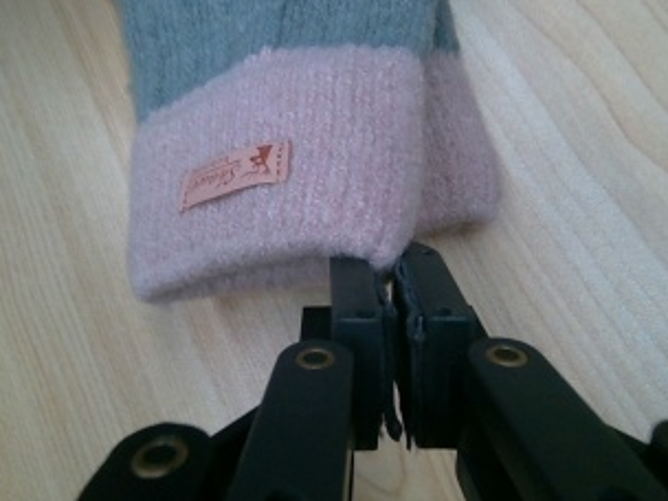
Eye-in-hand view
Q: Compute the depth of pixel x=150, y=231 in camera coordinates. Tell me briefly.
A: Pixel x=150, y=231 is at a depth of 0.131 m.
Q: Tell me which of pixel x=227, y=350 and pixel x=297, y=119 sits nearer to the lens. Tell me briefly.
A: Comparing pixel x=227, y=350 with pixel x=297, y=119, the nearer to the camera is pixel x=297, y=119.
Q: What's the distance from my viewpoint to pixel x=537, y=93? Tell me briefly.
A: The camera is separated from pixel x=537, y=93 by 0.147 m.
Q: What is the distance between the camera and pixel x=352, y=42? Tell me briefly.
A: Pixel x=352, y=42 lies at roughly 0.128 m from the camera.
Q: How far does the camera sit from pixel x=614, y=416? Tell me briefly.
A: Along the camera's viewing axis, pixel x=614, y=416 is 0.131 m out.
